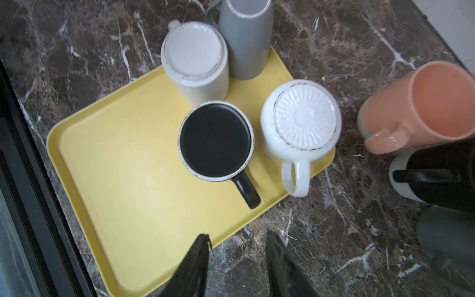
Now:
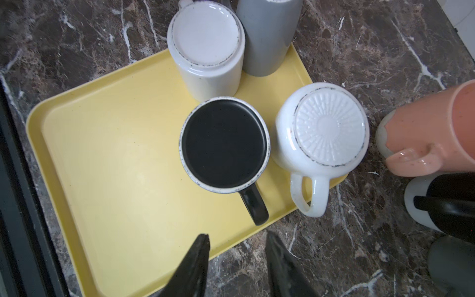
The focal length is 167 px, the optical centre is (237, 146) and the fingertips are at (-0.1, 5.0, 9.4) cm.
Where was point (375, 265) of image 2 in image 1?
[367, 239]
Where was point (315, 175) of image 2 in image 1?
[296, 159]
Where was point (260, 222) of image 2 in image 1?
[254, 205]
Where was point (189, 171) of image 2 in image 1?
[188, 165]
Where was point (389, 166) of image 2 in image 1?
[367, 147]
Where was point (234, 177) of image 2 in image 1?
[226, 167]
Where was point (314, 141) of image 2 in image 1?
[292, 131]
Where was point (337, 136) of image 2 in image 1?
[312, 124]
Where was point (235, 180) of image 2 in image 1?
[227, 170]
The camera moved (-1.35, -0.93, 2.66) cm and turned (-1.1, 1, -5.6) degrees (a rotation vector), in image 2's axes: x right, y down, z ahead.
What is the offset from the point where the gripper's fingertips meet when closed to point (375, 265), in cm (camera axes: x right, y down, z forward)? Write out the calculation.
Same point in image 1: (367, 239)
Lens distortion: small
Without the rotation = (367, 239) rotated by (1.1, -1, 5.6) degrees = (352, 245)
Parallax in x = 352 − 375 = -23 px
Pixels from centre = 352 − 237 = 115 px
Depth = (focal length × move right − pixels from centre × move ahead) / parallax = (167 × (-1.35) − 115 × 2.66) / (-23) = (-225.45 − 305.9) / (-23) = -531.35 / (-23) = 23.1 cm
Right of the camera ≈ 19.2 cm
Down from the camera ≈ 15.5 cm
From the fingertips = (right, down, depth) − fingertips = (19.2, 15.5, 23.1) − (-0.1, 5.0, 9.4) = (19.3, 10.5, 13.7) cm
Between the fingers? no
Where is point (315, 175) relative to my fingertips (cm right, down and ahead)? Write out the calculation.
Same point in image 1: (296, 159)
Lens distortion: small
Without the rotation = (296, 159) rotated by (1.1, -1, 5.6) degrees = (291, 161)
Parallax in x = 291 − 315 = -24 px
Pixels from centre = 291 − 237 = 54 px
Depth = (focal length × move right − pixels from centre × move ahead) / parallax = (167 × (-1.35) − 54 × 2.66) / (-24) = (-225.45 − 143.64) / (-24) = -369.09 / (-24) = 15.4 cm
Right of the camera ≈ 7.2 cm
Down from the camera ≈ 2.5 cm
From the fingertips = (right, down, depth) − fingertips = (7.2, 2.5, 15.4) − (-0.1, 5.0, 9.4) = (7.3, -2.5, 6.0) cm
Between the fingers? no
